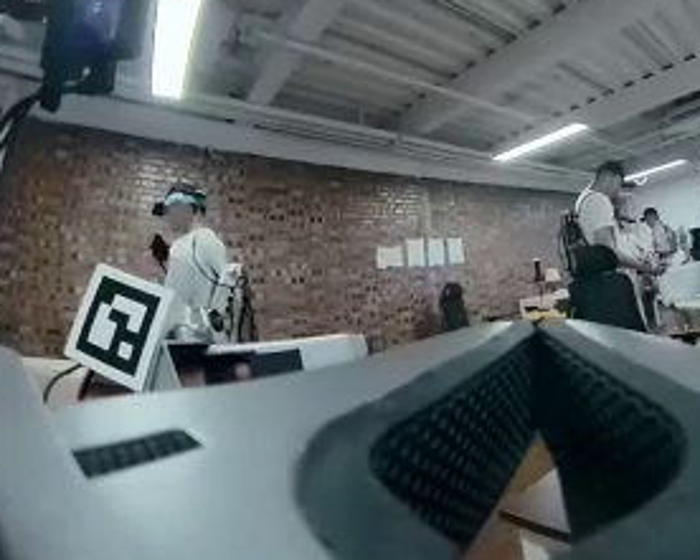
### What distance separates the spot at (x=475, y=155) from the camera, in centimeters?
400.8

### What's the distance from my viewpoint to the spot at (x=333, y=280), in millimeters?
4009

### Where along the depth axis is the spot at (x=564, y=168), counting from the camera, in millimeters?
4407

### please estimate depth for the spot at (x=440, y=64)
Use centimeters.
295.0

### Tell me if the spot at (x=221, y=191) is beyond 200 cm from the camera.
Yes

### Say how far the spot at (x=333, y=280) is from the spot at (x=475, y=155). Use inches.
79.2

